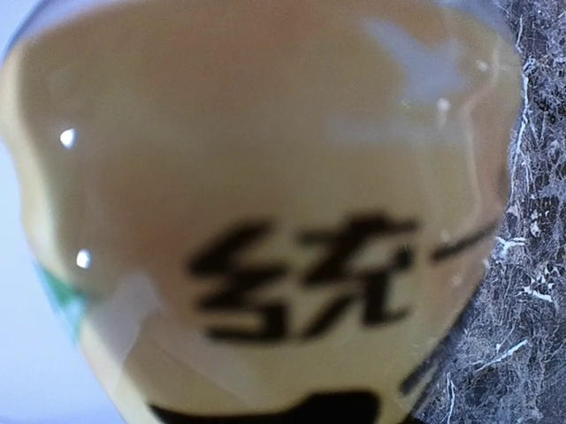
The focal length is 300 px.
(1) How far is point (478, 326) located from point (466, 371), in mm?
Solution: Close to 65 millimeters.
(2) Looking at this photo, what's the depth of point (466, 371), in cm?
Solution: Roughly 30.3 centimeters.
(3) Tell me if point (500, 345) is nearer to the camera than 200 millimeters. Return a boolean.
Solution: False
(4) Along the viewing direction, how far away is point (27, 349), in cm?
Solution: About 42.0 centimeters from the camera.
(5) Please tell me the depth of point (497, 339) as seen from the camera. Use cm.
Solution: Around 27.1 centimeters.
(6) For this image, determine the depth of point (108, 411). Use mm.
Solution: Close to 468 millimeters.
